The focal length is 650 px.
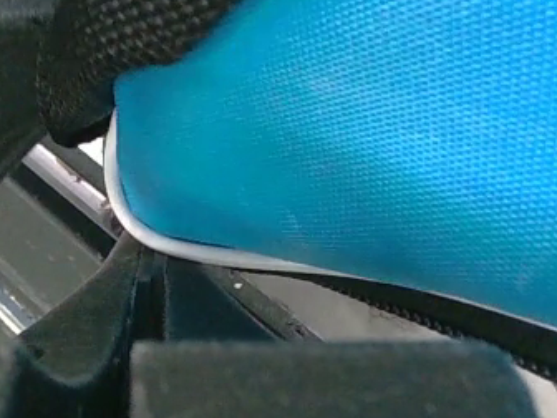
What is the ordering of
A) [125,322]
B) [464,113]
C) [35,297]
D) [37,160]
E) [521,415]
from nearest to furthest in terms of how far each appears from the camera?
[521,415] < [464,113] < [125,322] < [37,160] < [35,297]

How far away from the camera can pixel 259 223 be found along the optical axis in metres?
0.088

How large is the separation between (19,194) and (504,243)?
15.3 centimetres

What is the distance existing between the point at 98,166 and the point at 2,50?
0.078 m

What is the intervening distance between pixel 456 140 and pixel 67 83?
5.1 cm

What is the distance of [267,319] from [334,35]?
3.59 inches

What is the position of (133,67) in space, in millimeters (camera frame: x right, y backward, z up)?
(-18, -78, 17)

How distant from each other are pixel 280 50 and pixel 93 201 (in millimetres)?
113

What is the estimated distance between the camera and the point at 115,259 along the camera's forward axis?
4.55 inches

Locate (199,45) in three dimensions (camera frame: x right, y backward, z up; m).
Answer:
(-0.009, -0.073, 0.019)

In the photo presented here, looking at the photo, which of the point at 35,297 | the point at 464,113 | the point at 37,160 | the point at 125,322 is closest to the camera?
the point at 464,113

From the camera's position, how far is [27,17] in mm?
80

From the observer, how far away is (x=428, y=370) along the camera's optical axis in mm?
36

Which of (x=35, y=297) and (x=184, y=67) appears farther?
(x=35, y=297)

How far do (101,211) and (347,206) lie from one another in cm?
10.7

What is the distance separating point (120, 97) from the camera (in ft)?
0.279

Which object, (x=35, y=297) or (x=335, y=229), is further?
(x=35, y=297)

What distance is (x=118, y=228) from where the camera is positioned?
0.169 metres

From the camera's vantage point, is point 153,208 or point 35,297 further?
point 35,297

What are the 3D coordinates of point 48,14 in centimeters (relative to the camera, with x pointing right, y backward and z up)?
(-3.1, -8.2, 2.6)

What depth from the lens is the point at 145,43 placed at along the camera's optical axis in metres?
0.073

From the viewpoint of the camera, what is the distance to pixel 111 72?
0.260ft

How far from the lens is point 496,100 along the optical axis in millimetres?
63
